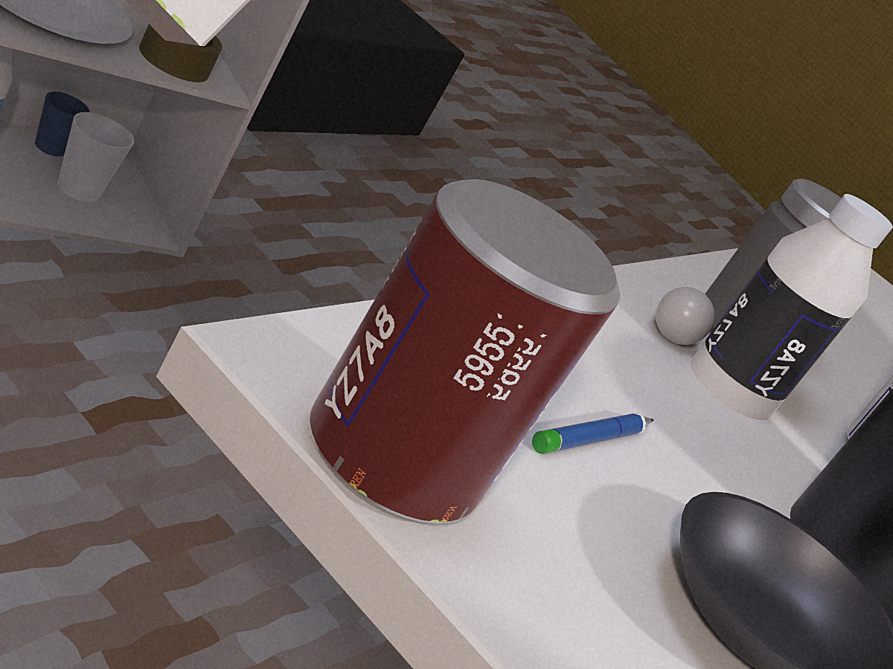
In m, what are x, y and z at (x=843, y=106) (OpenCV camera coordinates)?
(1.132, -0.651, 3.645)

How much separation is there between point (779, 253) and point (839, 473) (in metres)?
0.132

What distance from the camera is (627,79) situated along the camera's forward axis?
426.7 centimetres

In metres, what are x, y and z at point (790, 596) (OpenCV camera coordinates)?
(0.149, 0.114, 0.553)

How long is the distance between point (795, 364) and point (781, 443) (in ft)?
0.147

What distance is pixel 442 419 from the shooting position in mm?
440

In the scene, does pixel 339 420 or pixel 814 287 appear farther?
pixel 814 287

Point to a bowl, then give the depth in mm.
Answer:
[778, 589], 554 mm

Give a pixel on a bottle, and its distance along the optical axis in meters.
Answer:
(791, 310), 0.671 meters

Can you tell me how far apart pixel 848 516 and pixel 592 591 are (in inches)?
6.45

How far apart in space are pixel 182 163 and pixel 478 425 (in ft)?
5.179

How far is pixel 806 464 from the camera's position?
0.690 metres

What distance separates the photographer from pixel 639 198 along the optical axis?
3291 mm

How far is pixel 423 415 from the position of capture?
0.441m

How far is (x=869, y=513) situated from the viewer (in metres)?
0.583

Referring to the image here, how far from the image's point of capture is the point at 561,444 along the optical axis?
55.7 cm

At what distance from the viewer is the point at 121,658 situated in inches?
49.59

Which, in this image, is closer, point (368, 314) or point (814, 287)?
point (368, 314)

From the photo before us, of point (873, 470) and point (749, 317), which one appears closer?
point (873, 470)
